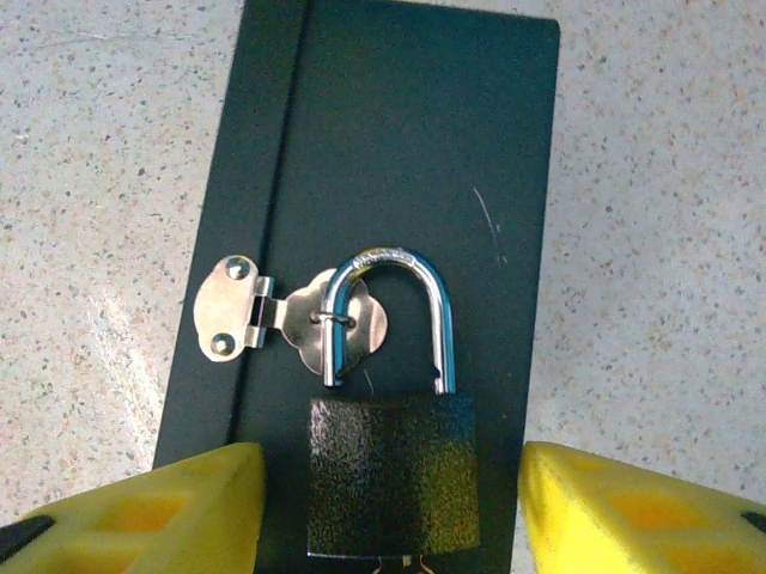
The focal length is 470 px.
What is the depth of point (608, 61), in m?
0.24
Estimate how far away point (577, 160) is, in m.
0.23
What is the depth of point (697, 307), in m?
0.22
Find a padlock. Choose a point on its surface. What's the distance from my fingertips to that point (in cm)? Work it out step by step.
Where the fingertips would meet: pixel (391, 465), depth ≈ 9.3 cm
Padlock: pixel (395, 490), depth ≈ 8.6 cm
Ahead = object depth − fingertip depth = 8.6 − 9.3 = -0.7 cm
Right of the fingertips ≈ 0.1 cm
Down from the fingertips ≈ 0.2 cm
Total distance = √(ahead² + right² + down²) = √((-0.7)² + 0.1² + 0.2²) = 0.7 cm
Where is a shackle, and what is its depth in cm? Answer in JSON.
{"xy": [333, 317], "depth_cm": 9.7}
